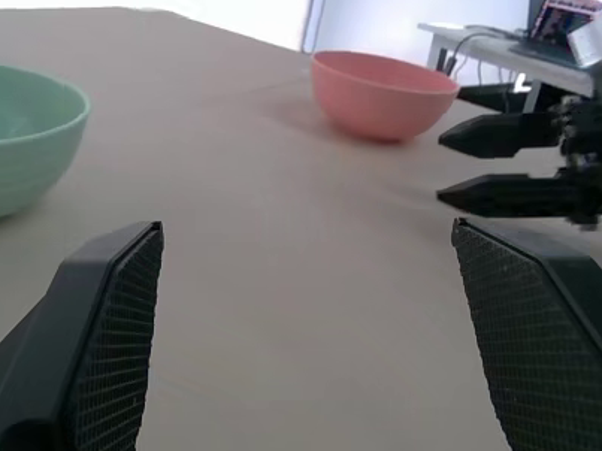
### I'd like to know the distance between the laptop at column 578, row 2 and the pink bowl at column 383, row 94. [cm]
110.3

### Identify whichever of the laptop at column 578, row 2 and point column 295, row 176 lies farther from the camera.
laptop at column 578, row 2

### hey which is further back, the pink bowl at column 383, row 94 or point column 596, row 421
pink bowl at column 383, row 94

